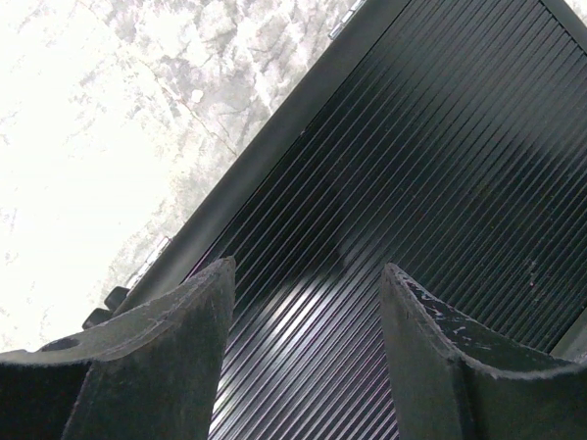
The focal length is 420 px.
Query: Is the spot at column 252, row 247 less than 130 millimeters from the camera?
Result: no
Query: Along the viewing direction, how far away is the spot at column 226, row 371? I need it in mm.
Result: 201 millimeters
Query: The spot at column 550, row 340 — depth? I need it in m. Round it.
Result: 0.22 meters
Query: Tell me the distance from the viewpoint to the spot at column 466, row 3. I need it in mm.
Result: 186 millimeters
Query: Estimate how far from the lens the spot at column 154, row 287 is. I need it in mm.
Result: 192 millimeters
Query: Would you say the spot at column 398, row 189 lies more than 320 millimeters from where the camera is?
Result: no
